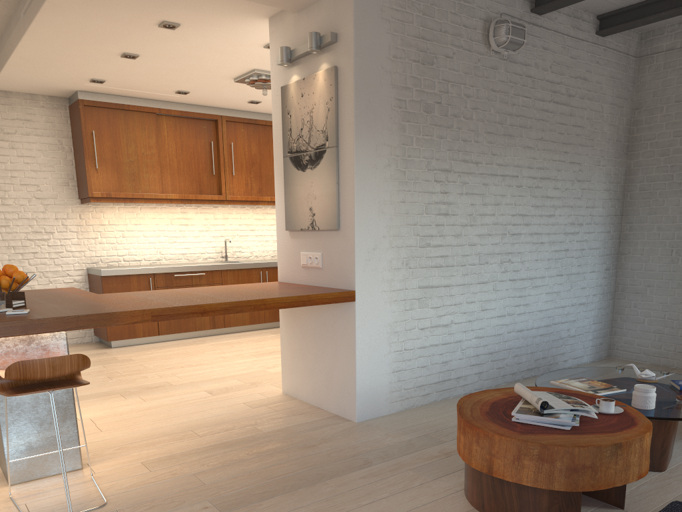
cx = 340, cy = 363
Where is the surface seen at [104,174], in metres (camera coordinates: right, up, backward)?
(-2.66, 2.14, -6.55)

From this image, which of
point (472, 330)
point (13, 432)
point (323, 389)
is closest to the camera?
point (13, 432)

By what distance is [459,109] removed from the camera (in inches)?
163

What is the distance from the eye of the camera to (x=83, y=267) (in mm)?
6972

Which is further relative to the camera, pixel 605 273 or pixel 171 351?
pixel 171 351

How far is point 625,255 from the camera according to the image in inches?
225

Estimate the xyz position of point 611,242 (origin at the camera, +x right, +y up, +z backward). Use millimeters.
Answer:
(2615, 1180, -5622)

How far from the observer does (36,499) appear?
294 centimetres

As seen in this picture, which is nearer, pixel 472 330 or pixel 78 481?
pixel 78 481

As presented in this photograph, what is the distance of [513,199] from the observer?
4.64 meters

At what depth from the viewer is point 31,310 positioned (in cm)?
305

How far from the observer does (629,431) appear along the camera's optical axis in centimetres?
251

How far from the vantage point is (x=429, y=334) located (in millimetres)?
4336

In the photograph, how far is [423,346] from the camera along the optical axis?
4.32 metres

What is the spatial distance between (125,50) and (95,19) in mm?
726

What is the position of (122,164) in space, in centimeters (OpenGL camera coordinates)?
(-249, 229, -664)

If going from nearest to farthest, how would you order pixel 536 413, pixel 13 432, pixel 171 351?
1. pixel 536 413
2. pixel 13 432
3. pixel 171 351

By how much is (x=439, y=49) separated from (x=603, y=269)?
2798 millimetres

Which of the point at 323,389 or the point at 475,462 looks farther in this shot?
the point at 323,389

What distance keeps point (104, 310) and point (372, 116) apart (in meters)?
2.04

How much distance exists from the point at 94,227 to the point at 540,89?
5.15m

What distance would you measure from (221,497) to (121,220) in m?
5.29

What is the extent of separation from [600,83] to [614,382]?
312 centimetres
